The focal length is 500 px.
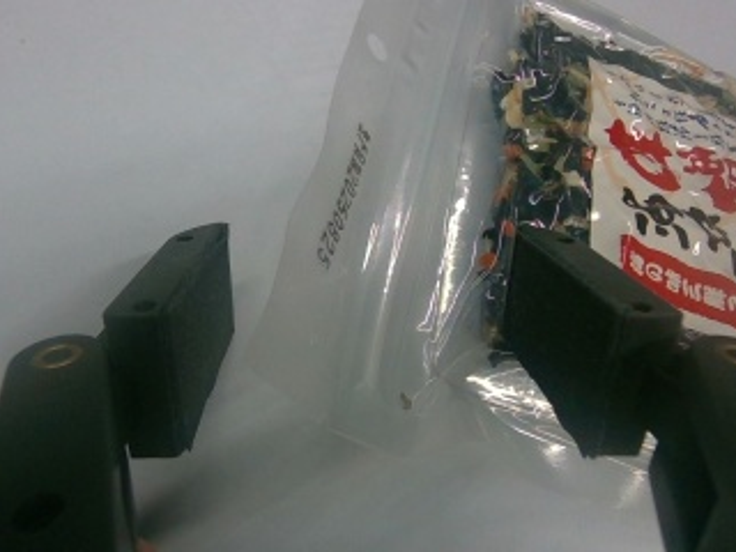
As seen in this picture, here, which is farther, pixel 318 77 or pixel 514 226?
pixel 318 77

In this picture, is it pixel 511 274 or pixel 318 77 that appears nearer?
pixel 511 274

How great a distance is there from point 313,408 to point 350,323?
1.8 centimetres

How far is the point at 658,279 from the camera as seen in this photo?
11.4 centimetres

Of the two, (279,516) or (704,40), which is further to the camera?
(704,40)

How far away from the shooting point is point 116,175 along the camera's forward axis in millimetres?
107

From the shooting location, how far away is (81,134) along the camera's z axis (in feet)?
0.358

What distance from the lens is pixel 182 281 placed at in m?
0.072

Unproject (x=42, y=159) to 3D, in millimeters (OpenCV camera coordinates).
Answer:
(-70, -25, 103)

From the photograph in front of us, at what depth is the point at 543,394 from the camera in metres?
0.098

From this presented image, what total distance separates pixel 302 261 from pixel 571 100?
0.104 meters

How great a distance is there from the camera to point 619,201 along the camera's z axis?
12.6 cm

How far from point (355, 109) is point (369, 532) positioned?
10.4 centimetres

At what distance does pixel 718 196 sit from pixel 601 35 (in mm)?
80

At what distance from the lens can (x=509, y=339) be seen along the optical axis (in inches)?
3.90

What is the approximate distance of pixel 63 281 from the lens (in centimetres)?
9.3

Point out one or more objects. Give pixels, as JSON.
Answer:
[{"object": "clear bag", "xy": [392, 231]}]

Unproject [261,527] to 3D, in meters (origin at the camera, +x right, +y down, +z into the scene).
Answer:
(-0.019, 0.044, 0.086)
